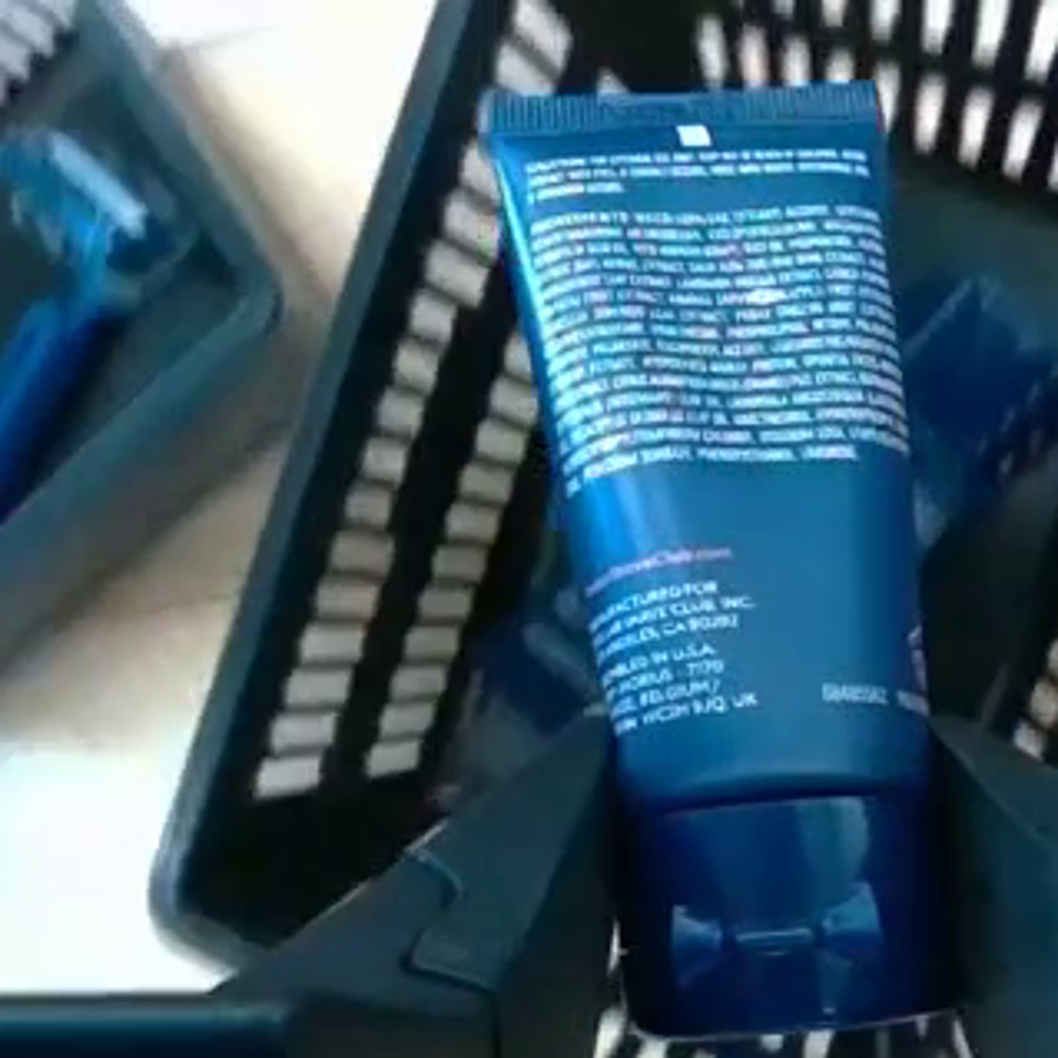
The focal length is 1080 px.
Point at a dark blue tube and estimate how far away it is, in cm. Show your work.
Position in the image: (721, 469)
Endpoints: (680, 93), (756, 1032)
Size in the image = sqrt((756 - 680)^2 + (1032 - 93)^2) = 942 px
Actual size: about 8.0 cm
Depth = focal length * actual size / size in the image = 1080 * 8.0 / 942 = 9.2 cm
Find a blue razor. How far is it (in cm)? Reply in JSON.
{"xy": [41, 373], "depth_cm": 20.5}
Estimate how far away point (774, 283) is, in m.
0.09
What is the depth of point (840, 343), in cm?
9.4
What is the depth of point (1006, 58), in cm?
13.8
